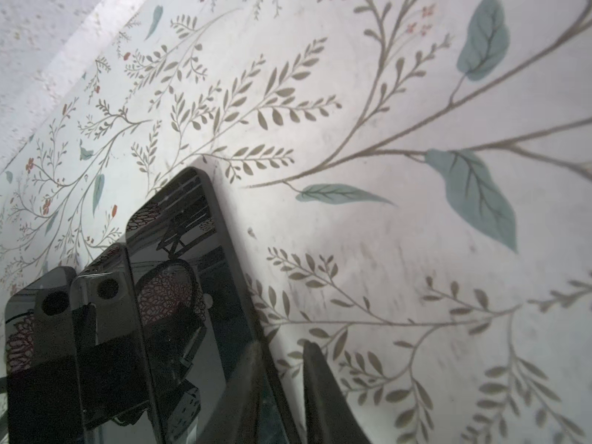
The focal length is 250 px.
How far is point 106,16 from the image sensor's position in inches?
9.25

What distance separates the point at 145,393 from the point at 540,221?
0.604 feet

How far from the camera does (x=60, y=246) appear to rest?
0.677 feet

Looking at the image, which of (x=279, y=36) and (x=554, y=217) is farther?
(x=279, y=36)

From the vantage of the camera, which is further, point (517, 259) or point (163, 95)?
point (163, 95)

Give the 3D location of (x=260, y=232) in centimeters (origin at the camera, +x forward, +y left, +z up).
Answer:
(12.4, 1.8, -0.5)

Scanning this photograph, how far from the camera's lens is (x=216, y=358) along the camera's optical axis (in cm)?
11.8

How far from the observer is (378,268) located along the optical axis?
0.099 metres

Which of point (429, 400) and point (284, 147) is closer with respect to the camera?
point (429, 400)

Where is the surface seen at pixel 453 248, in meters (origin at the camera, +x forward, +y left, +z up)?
(0.090, -0.055, -0.009)

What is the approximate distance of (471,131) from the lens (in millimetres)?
92

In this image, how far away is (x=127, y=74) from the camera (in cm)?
19.5

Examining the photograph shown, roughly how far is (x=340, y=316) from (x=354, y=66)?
0.104 metres

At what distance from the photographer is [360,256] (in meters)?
0.103

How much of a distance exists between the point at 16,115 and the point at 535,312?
0.497 meters

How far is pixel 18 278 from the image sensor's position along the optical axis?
0.234 metres

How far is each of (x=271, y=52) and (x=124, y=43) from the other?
0.161 meters
